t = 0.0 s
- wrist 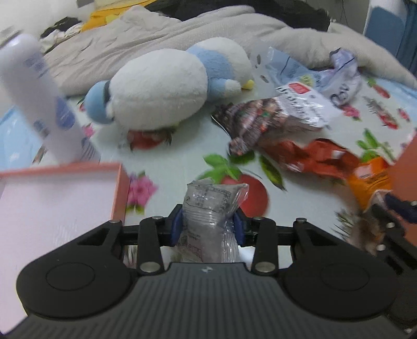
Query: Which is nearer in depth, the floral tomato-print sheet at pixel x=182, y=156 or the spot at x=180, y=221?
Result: spot at x=180, y=221
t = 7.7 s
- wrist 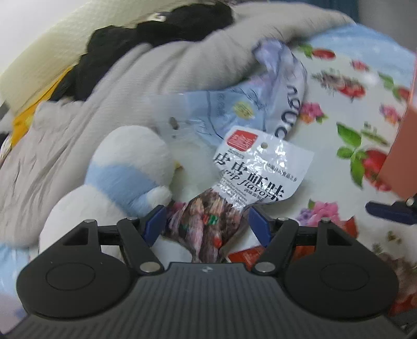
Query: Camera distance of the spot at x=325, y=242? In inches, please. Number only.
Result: 3
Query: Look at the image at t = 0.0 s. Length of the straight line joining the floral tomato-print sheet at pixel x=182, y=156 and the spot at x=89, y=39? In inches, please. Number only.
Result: 29
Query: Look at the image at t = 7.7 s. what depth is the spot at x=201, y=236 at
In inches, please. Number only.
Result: 7
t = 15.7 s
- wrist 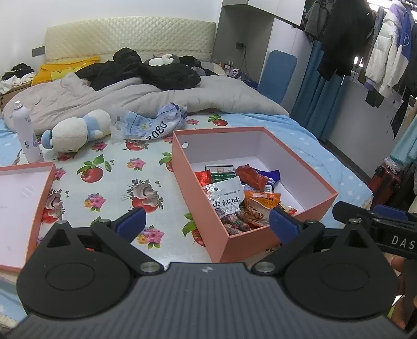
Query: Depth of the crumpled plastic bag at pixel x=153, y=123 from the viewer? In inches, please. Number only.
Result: 25
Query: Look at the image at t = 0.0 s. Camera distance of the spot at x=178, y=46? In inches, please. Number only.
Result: 12
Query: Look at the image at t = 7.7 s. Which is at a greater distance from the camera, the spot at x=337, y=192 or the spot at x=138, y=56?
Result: spot at x=138, y=56
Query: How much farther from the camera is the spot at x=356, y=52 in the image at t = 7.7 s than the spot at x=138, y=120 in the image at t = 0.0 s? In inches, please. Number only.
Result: 4
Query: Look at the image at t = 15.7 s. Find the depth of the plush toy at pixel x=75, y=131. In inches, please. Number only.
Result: 19
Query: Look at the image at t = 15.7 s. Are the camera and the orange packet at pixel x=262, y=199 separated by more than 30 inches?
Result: No
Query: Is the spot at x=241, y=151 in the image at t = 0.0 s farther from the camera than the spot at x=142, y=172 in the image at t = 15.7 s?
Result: No
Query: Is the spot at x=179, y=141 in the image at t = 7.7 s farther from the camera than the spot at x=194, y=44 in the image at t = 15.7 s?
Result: No
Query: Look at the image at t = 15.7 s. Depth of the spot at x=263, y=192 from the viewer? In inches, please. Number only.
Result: 18
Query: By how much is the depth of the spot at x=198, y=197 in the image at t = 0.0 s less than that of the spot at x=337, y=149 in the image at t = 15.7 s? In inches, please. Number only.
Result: 77
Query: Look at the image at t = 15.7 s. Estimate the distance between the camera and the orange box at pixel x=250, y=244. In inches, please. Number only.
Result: 12
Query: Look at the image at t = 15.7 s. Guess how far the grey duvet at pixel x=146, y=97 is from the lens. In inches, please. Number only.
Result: 30
